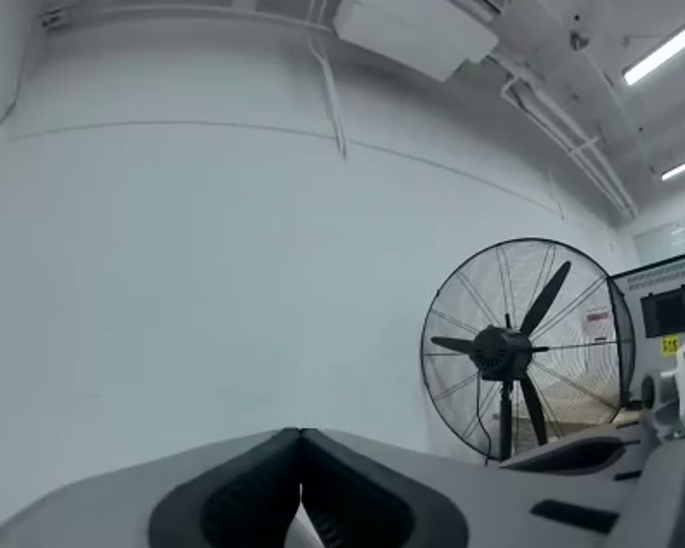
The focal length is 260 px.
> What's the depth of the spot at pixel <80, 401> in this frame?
Approximately 55.1cm.
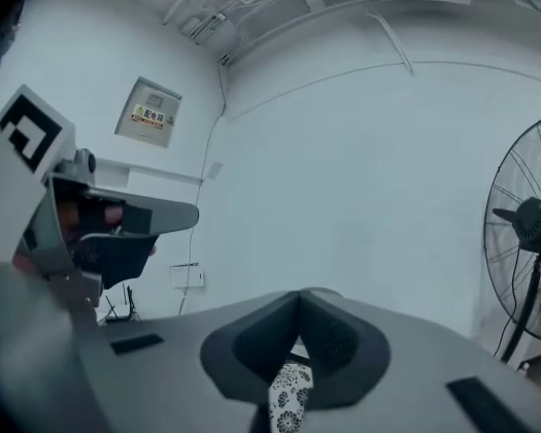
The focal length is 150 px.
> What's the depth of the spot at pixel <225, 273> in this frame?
Approximately 150.1cm.
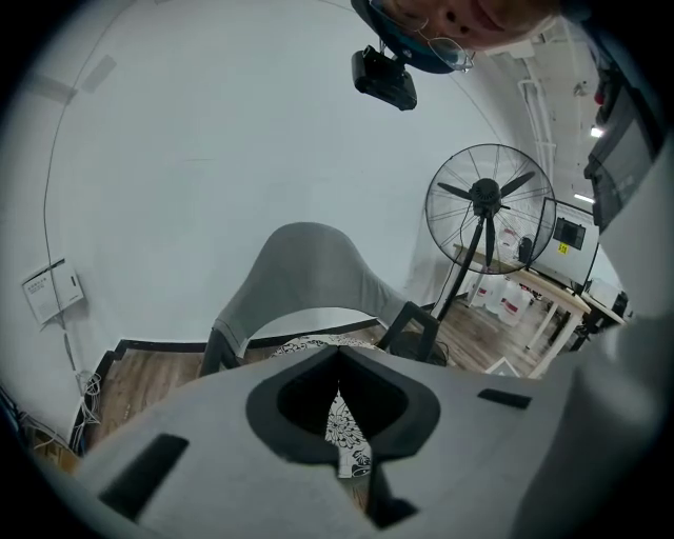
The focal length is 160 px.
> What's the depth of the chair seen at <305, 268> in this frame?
Approximately 46.8cm.
